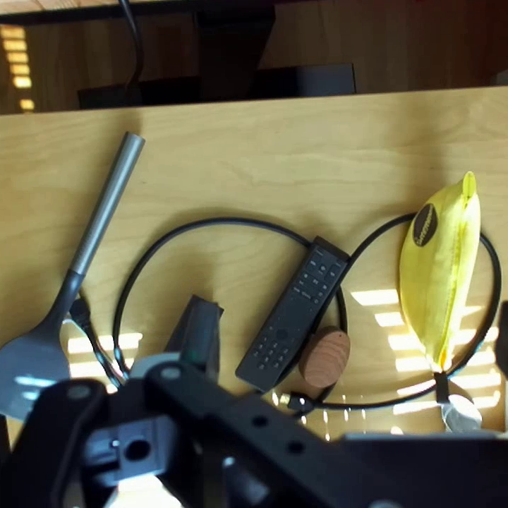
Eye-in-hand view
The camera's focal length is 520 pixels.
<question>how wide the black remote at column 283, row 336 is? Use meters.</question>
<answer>0.050 m</answer>
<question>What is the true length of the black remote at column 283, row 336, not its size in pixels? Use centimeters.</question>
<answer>18.0 cm end to end.</answer>
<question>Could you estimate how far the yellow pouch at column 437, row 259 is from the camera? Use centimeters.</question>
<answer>The depth is 56.4 cm.</answer>
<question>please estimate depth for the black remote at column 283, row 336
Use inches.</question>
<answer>Around 22.7 in.</answer>
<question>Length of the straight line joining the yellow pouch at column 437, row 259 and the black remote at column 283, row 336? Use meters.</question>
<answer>About 0.188 m.</answer>
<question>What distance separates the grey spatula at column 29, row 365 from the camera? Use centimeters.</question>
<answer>It's 53.8 cm away.</answer>
